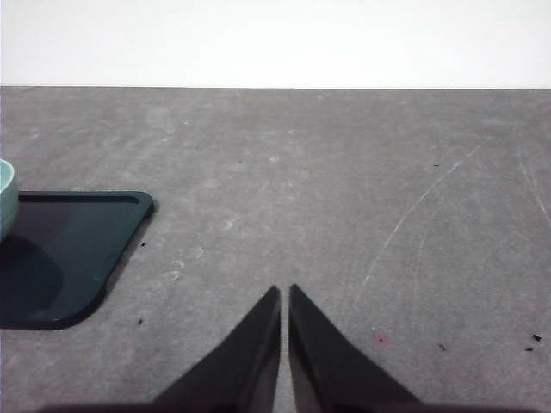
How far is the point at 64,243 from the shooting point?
1.062ft

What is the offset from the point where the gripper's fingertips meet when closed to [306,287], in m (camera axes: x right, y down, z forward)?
(0.016, 0.030, 0.159)

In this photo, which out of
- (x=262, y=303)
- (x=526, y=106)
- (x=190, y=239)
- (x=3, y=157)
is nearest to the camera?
(x=262, y=303)

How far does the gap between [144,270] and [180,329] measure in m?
0.07

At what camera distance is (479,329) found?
0.25 metres

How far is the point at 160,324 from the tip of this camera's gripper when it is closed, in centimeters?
16.4

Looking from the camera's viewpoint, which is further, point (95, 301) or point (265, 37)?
point (265, 37)

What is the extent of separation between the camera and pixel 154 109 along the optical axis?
58.5 centimetres

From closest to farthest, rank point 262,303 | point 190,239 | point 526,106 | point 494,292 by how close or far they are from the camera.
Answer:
point 262,303 < point 494,292 < point 190,239 < point 526,106

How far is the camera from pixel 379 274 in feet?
0.96

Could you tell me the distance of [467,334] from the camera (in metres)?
0.25

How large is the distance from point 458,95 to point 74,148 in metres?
0.57

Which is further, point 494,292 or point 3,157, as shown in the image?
point 3,157

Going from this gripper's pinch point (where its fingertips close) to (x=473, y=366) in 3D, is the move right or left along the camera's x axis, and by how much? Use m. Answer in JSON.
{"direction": "right", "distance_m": 0.111}

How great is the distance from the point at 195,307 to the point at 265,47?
1.600 ft

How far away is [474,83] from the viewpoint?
642 mm

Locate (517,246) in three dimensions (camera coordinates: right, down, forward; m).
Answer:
(0.192, 0.034, 0.319)

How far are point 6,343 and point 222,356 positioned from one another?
237 mm

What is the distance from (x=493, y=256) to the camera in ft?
1.01

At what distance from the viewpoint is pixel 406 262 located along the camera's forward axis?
0.994 ft

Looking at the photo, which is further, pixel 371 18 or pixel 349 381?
pixel 371 18

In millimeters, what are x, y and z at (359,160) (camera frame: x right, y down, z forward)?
(88, -52, 444)

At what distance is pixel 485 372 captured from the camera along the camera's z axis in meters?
0.23

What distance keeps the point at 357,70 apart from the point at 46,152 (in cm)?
47.0

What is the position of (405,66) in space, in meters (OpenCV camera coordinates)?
(0.199, -0.226, 0.634)

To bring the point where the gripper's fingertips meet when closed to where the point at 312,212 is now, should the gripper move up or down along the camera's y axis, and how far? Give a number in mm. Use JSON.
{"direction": "up", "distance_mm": 23}

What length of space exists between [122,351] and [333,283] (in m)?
0.15
